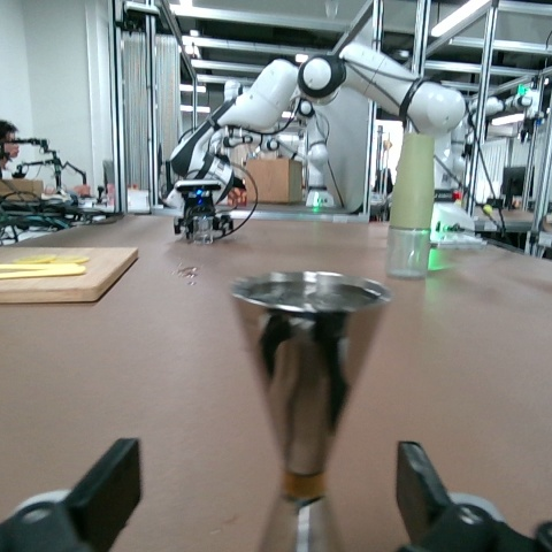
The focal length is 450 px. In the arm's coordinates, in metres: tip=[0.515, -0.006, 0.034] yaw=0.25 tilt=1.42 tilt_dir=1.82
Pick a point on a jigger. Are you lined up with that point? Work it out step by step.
Jigger: pixel (311, 322)
Going straight down, the gripper lands at: (270, 449)
Gap right in the image ≈ 0.013 m
Gap up in the image ≈ -0.021 m, ignoring height (the point only appears above the landing spot because of the viewpoint)
Image right, in the arm's axes = (cos(yaw), sin(yaw)) = (cos(0.25), sin(0.25)) = (0.969, 0.247)
Image up, in the arm's axes = (-sin(yaw), cos(yaw)) = (-0.247, 0.969)
Move = gap right × image right + gap up × image up = 0.013 × (0.969, 0.247) + (-0.021) × (-0.247, 0.969) = (0.018, -0.017) m
Goal = tip + move = (0.515, -0.006) + (0.018, -0.017) = (0.533, -0.023) m
Distance to move = √(0.018² + (-0.017)²) = 0.025 m
Lined up (within 0.02 m)? 0.025 ≥ 0.02, so no
